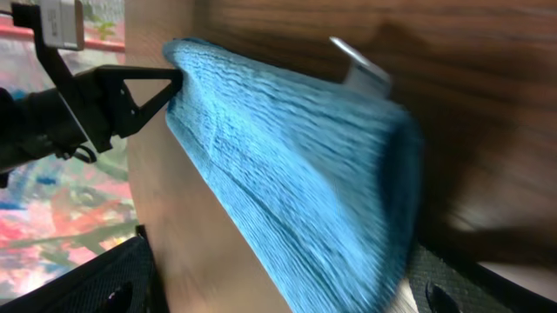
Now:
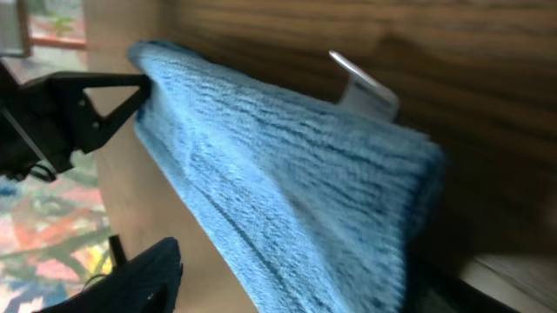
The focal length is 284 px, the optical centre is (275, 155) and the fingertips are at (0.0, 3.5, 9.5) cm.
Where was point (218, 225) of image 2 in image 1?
[237, 199]
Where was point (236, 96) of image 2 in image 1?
[254, 79]
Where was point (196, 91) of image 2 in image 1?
[221, 77]
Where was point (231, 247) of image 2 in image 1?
[247, 217]
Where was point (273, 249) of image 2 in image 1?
[289, 213]
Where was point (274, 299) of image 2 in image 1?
[288, 258]
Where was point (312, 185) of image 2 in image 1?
[311, 147]
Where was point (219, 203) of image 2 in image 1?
[239, 179]
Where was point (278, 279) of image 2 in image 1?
[295, 239]
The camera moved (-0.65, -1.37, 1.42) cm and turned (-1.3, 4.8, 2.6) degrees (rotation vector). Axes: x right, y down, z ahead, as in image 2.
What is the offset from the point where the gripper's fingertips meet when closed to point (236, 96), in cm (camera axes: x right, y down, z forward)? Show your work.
Match in image 1: (254, 79)
Lens distortion: small
Corrected for the turn = (254, 79) rotated by (1.3, -4.8, -2.6) degrees = (226, 73)
Shift in y = 73 - 96 = -23 px
Pixels from centre = 73 - 155 = -82 px
Depth = (focal length × move down - pixels from centre × move ahead) / shift = (284 × (-1.37) - (-82) × 1.42) / (-23) = (-389.08 - (-116.44)) / (-23) = -272.64 / (-23) = 11.9 cm
Right of the camera = (x - centre x) × depth / focal length = (236 - 275) × 11.9 / 284 = -1.6 cm
Down from the camera = (y - centre y) × depth / focal length = (96 - 155) × 11.9 / 284 = -2.5 cm
From the fingertips = (right, down, depth) - fingertips = (-1.6, -2.5, 11.9) - (0.0, 3.5, 9.5) = (-1.6, -6.0, 2.4) cm
Would closing now pinch that exact spot? no
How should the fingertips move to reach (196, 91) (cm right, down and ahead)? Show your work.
Match in image 1: (221, 77)
Lens distortion: small
Corrected for the turn = (221, 77) rotated by (1.3, -4.8, -2.6) degrees = (192, 72)
Shift in y = 72 - 91 = -19 px
Pixels from centre = 72 - 155 = -83 px
Depth = (focal length × move down - pixels from centre × move ahead) / shift = (284 × (-1.37) - (-83) × 1.42) / (-19) = (-389.08 - (-117.86)) / (-19) = -271.22 / (-19) = 14.3 cm
Right of the camera = (x - centre x) × depth / focal length = (196 - 275) × 14.3 / 284 = -4.0 cm
Down from the camera = (y - centre y) × depth / focal length = (91 - 155) × 14.3 / 284 = -3.2 cm
From the fingertips = (right, down, depth) - fingertips = (-4.0, -3.2, 14.3) - (0.0, 3.5, 9.5) = (-4.0, -6.7, 4.8) cm
Would closing now pinch that exact spot? no
